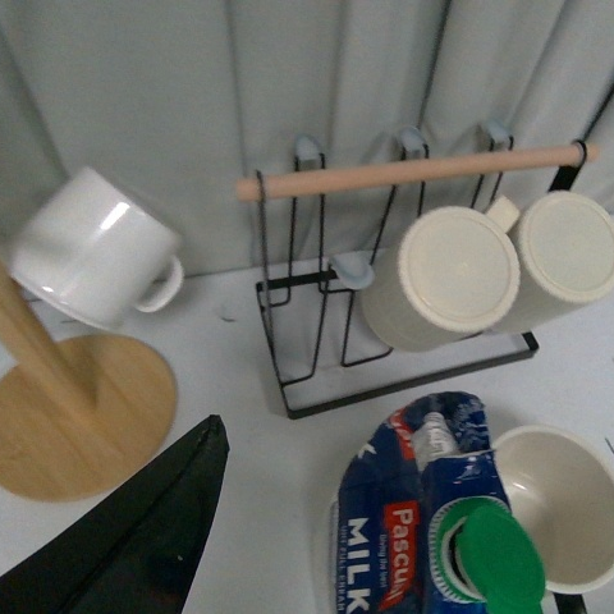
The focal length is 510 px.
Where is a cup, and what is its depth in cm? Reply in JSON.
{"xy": [91, 255], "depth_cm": 26.5}
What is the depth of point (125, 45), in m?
0.25
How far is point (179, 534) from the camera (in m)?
0.08
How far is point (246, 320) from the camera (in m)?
0.44
